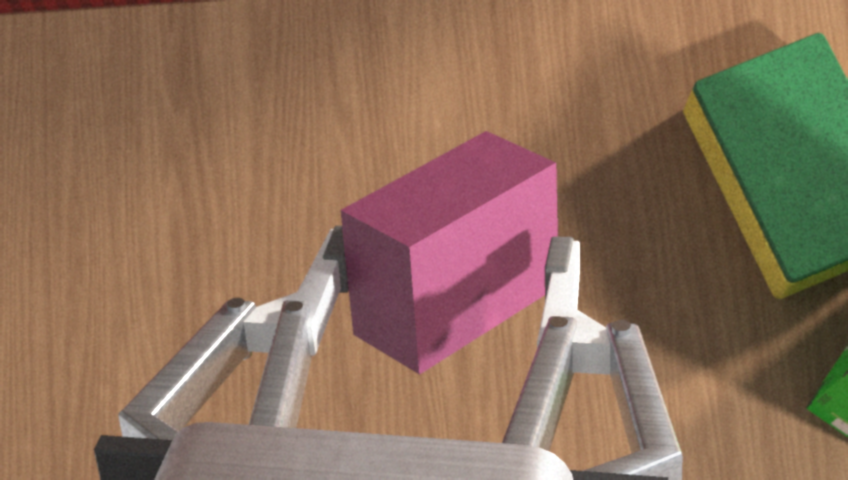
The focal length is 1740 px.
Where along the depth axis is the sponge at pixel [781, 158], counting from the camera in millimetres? Maybe 776 mm.
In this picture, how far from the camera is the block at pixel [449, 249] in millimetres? Estimated at 438 mm.
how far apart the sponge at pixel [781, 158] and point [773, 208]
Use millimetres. approx 24 mm
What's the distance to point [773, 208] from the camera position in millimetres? That's 770 mm.
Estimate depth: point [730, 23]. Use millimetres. The camera is 832 mm from point [730, 23].
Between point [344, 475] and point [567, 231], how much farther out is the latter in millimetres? 452 mm behind.
